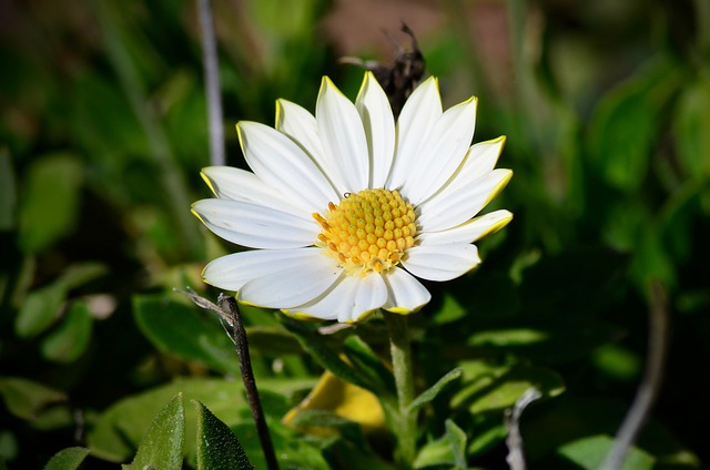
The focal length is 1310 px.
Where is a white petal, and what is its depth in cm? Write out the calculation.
Position in the image: (255, 224)
Edge pixels: (192, 211), (316, 236)
Size in the image = √((316 − 192)² + (236 − 211)²) = 126 px
Physical size ≈ 2.1 cm
Depth = focal length × physical size / size in the image = 1310 × 2.1 / 126 = 21.8 cm
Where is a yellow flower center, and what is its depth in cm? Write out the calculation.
Position in the image: (367, 231)
Edge pixels: (316, 243), (415, 221)
Size in the image = √((415 − 316)² + (243 − 221)²) = 101 px
Physical size ≈ 1.7 cm
Depth = focal length × physical size / size in the image = 1310 × 1.7 / 101 = 22.0 cm
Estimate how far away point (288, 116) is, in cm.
22.8
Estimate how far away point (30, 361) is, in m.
0.268
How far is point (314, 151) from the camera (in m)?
0.229
